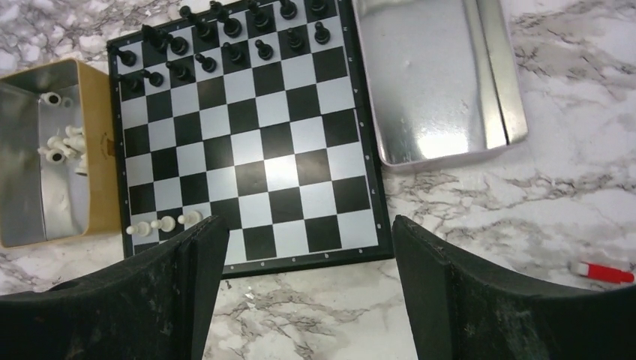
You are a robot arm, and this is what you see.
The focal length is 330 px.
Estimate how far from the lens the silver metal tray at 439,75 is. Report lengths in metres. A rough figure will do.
0.31 metres, roughly.

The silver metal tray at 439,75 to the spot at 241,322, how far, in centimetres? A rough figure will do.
It comes to 31 centimetres.

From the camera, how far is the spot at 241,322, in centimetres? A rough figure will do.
It's about 33 centimetres away.

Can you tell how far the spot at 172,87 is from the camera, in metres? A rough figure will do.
Somewhere near 0.35 metres.

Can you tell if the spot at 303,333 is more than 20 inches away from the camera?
no

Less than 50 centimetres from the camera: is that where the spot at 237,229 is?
yes

